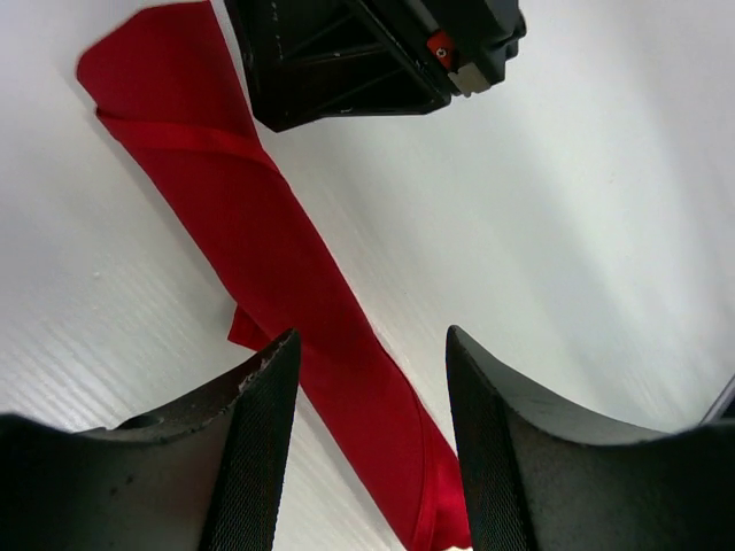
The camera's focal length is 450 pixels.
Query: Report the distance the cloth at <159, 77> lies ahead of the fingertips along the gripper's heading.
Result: 7.7 cm
